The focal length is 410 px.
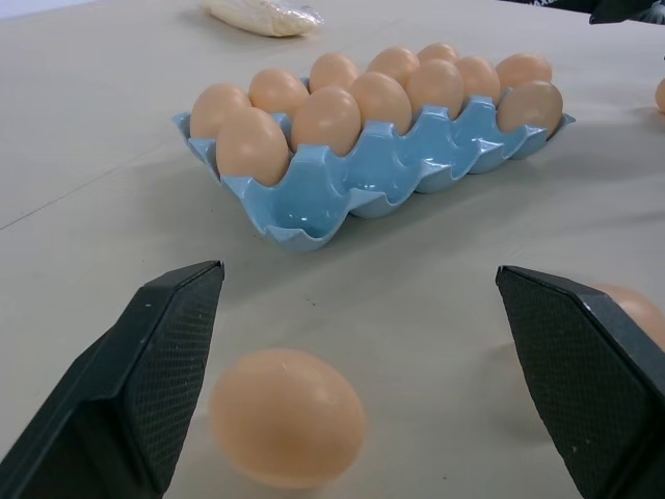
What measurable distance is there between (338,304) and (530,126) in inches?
7.22

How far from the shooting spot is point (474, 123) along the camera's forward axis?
0.265 m

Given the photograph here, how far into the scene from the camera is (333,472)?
11.3cm

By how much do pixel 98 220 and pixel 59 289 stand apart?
0.170ft

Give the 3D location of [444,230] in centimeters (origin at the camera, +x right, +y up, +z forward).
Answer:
(6.3, 1.2, 22.7)

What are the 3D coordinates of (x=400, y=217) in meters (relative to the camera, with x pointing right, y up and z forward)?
(0.040, 0.019, 0.234)

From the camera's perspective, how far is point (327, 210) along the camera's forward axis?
20.6 centimetres

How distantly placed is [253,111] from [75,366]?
177 millimetres

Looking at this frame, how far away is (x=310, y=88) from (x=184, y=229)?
0.398 feet

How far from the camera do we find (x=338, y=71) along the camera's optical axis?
25.1 centimetres

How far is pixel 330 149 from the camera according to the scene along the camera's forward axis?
0.223 meters

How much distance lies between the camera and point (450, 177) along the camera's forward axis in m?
0.223

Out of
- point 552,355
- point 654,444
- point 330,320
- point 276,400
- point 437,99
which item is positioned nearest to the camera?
point 654,444

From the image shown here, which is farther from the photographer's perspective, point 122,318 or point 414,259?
point 414,259

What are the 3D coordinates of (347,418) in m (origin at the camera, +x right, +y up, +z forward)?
(0.005, -0.049, 0.118)

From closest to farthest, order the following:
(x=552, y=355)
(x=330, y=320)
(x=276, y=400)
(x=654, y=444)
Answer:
(x=654, y=444) → (x=552, y=355) → (x=276, y=400) → (x=330, y=320)

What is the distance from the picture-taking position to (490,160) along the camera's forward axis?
0.812 ft

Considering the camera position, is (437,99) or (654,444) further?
(437,99)

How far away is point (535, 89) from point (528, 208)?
0.279ft

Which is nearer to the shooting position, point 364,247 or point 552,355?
point 552,355

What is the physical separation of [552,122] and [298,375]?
247 mm

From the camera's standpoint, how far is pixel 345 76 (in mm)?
249

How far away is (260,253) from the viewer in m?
0.210
